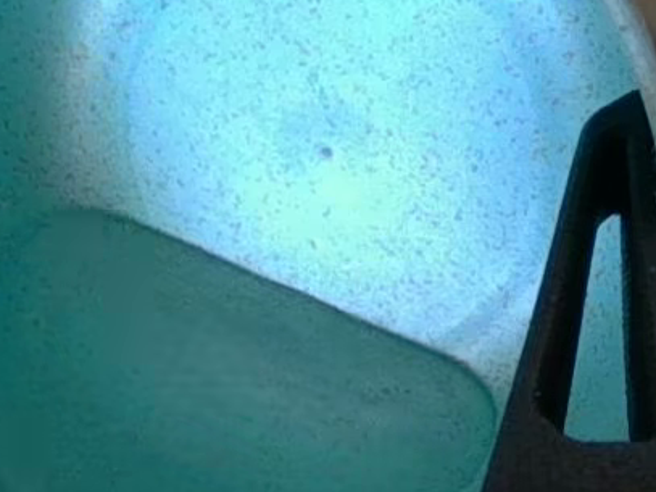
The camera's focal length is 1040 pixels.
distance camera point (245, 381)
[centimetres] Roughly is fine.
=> 18
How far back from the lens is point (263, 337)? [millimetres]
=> 186
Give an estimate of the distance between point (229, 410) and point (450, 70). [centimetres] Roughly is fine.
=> 7
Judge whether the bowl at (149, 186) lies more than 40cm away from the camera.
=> nope
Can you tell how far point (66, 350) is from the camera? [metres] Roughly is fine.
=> 0.19
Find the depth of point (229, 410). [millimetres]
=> 183
